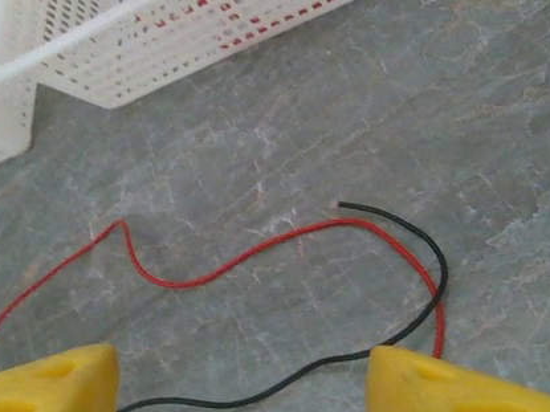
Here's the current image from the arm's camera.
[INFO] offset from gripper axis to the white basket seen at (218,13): 1.7 cm left, 1.9 cm up
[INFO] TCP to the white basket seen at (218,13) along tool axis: 28.6 cm
